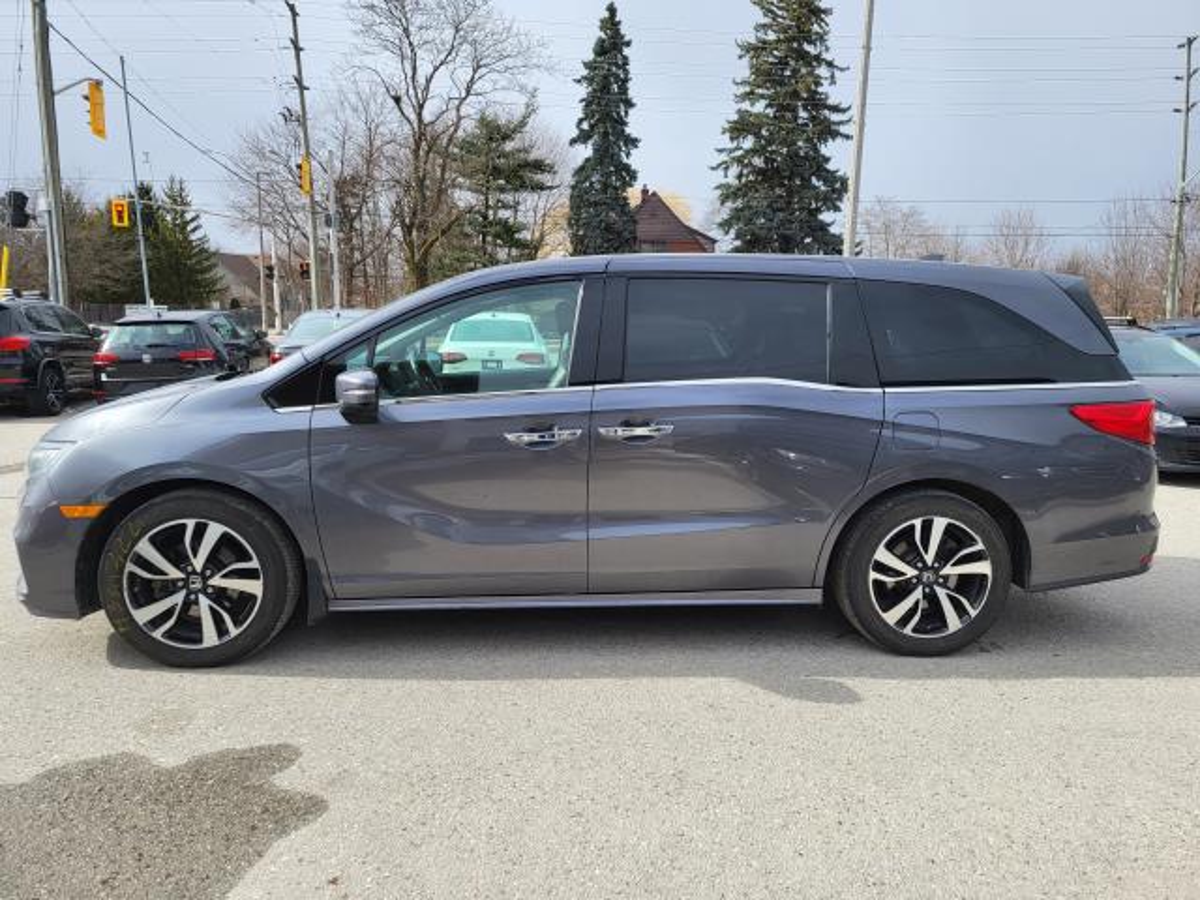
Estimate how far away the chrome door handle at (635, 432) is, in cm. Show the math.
Opposite edges: (598, 434), (673, 430)
Real size ~ 30.0 cm
Size in pixels = sqrt((673 - 598)**2 + (434 - 430)**2) = 75 px
Focal length ~ 900 px
Distance from the camera = focal length * real size / size in pixels = 900 * 30.0 / 75 = 360.0 cm
